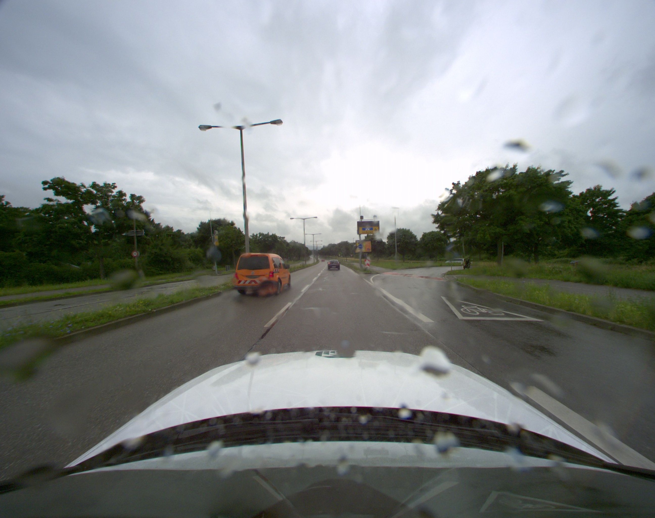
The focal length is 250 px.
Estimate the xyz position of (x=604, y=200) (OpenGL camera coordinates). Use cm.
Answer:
(3896, 806, -3501)

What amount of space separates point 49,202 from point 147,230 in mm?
9192

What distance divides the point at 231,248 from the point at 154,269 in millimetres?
13957

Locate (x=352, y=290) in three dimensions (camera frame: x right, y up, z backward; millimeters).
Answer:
(982, -1562, -11905)

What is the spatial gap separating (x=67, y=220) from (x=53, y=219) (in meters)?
1.01

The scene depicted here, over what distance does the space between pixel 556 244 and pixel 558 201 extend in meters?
7.61

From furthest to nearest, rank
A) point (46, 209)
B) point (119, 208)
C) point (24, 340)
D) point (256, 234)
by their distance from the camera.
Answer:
1. point (256, 234)
2. point (119, 208)
3. point (46, 209)
4. point (24, 340)

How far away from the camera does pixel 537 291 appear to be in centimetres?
916

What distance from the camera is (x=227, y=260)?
5665 centimetres

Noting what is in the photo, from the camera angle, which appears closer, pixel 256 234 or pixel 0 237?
pixel 0 237

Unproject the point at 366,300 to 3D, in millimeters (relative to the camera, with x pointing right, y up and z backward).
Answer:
(1246, -1538, -8839)

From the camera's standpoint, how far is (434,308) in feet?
24.6

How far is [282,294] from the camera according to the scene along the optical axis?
10.7 metres

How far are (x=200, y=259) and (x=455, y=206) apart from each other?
153 ft

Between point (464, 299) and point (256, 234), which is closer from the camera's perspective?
point (464, 299)

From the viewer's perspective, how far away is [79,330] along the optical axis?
4.80 m

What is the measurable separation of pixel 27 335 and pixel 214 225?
188 feet

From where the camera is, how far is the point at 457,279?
16.3 meters

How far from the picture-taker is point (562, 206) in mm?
26795

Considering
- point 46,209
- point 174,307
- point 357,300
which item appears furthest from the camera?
point 46,209

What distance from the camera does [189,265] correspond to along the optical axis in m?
44.3

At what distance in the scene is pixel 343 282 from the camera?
15.8 meters

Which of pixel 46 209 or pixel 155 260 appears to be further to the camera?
pixel 155 260
